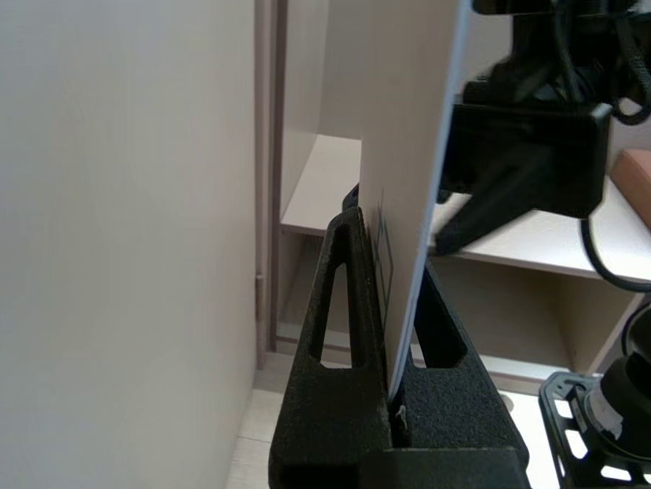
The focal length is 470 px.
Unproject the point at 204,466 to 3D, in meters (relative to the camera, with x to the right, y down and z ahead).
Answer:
(-0.191, 0.349, 0.741)

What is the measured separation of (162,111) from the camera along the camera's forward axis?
1.466 feet

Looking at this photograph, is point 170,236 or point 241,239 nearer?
point 170,236

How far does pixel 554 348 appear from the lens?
48.38 inches

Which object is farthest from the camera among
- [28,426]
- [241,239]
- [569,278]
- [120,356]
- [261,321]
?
[569,278]

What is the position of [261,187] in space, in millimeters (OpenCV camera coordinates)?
(-116, -104, 860)

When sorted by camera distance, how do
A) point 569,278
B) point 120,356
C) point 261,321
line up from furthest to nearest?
point 569,278
point 261,321
point 120,356

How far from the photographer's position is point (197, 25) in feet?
1.656

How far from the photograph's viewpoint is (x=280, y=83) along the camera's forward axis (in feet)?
2.688

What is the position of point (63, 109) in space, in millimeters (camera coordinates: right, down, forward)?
(-171, -88, 305)

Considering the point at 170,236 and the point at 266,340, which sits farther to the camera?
the point at 266,340

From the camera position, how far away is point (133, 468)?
18.79 inches

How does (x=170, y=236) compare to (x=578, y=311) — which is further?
(x=578, y=311)

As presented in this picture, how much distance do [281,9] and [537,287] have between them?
1082 mm

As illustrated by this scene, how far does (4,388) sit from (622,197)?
134.4 centimetres

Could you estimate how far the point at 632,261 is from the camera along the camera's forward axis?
99.6 cm

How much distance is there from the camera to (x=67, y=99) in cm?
30.8

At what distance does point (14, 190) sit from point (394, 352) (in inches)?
10.65

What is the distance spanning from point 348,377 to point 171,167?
1.451ft

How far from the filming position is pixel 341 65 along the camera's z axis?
4.120 ft

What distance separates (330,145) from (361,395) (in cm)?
124.0

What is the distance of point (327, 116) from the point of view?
52.41 inches

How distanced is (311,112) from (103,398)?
90.1 centimetres
